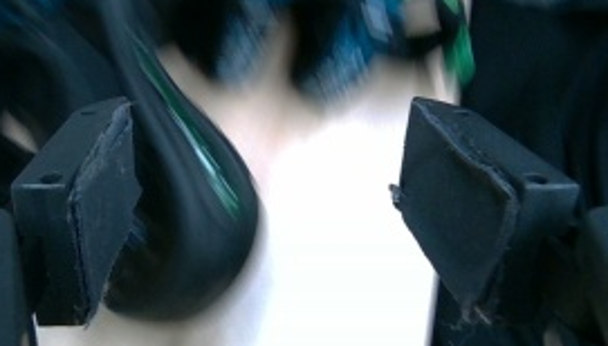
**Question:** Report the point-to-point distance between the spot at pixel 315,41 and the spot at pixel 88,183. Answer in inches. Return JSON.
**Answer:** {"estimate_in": 7.9}

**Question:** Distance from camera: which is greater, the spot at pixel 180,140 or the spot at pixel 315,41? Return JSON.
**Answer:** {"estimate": "spot at pixel 315,41"}

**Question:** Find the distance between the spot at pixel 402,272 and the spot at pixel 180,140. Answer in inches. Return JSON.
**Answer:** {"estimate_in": 5.1}

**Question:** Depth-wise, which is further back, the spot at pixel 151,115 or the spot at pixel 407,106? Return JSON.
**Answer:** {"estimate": "spot at pixel 407,106"}

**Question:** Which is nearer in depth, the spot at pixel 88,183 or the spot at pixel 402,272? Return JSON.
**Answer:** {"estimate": "spot at pixel 88,183"}

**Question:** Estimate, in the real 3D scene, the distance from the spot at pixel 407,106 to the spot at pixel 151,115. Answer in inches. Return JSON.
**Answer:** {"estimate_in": 6.8}

